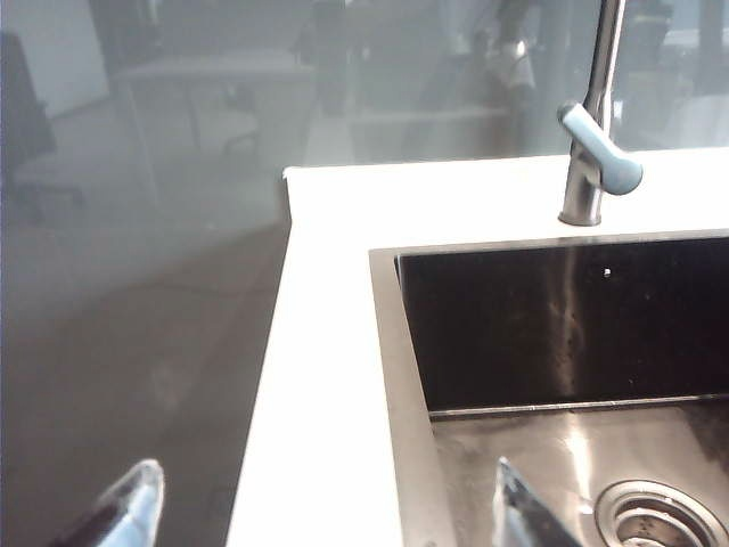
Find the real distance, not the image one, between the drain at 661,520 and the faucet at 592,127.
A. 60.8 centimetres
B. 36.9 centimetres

B. 36.9 centimetres

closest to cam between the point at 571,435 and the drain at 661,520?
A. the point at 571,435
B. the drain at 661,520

B. the drain at 661,520

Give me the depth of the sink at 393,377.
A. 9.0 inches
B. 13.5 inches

B. 13.5 inches

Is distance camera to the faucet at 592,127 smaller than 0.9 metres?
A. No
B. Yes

B. Yes

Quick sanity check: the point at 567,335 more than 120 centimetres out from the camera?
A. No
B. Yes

A. No

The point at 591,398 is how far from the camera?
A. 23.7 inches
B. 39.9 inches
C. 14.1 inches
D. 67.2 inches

A. 23.7 inches

